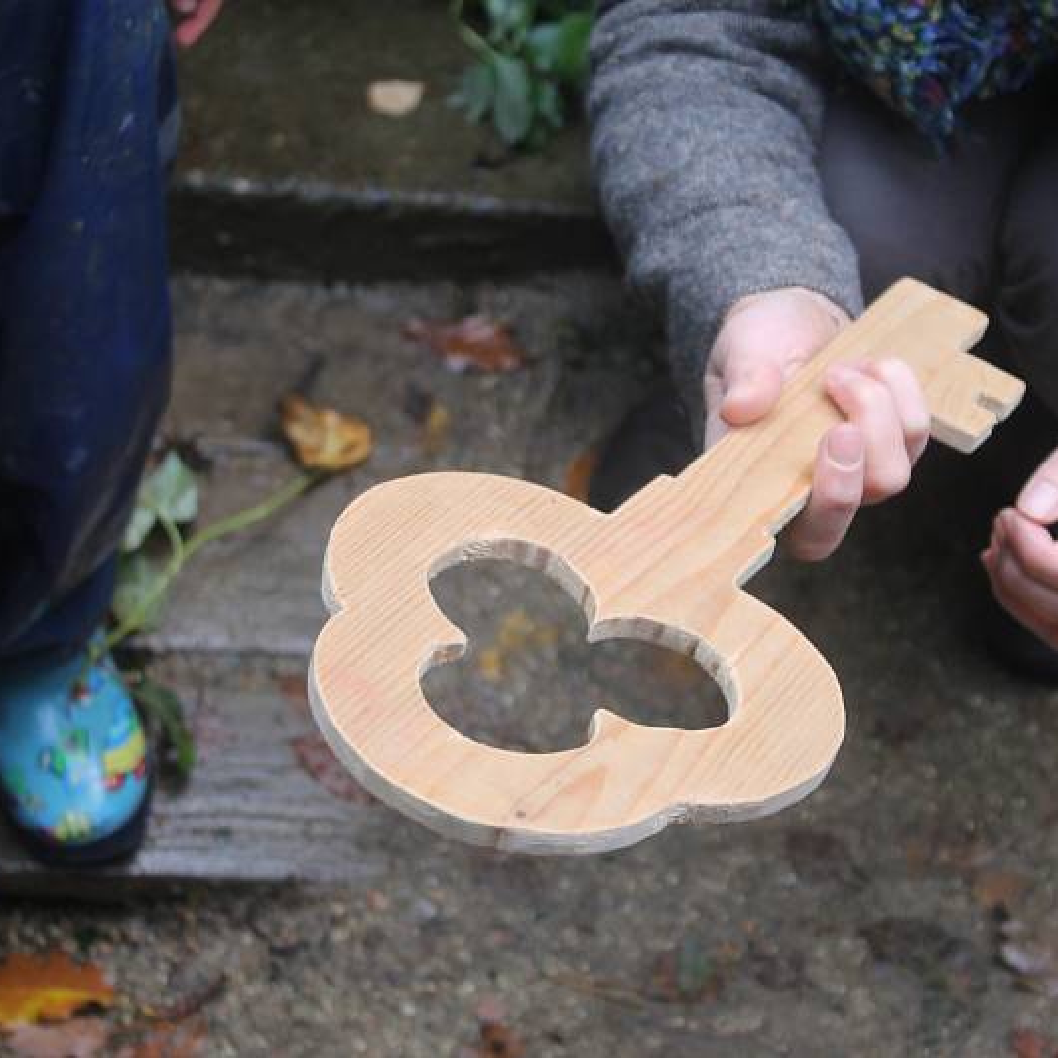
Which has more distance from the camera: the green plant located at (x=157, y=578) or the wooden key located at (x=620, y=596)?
The green plant
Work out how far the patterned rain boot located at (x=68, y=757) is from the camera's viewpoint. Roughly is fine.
Approximately 5 feet
